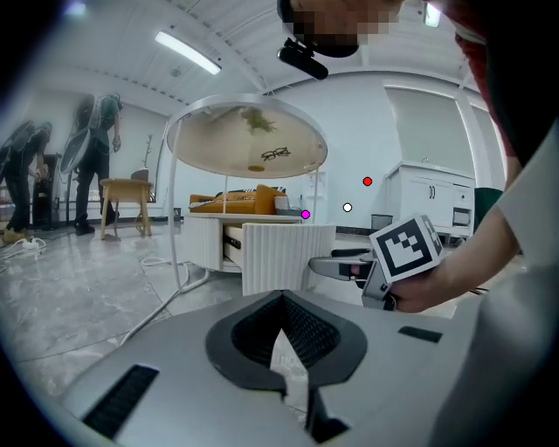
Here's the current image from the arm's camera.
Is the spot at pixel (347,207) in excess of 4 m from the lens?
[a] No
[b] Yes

a

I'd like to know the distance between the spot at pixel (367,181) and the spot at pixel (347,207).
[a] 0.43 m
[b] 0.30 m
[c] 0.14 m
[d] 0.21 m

a

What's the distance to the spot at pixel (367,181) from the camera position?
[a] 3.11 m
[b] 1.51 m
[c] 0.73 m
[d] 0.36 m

b

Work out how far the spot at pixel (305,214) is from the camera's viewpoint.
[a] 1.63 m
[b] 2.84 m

a

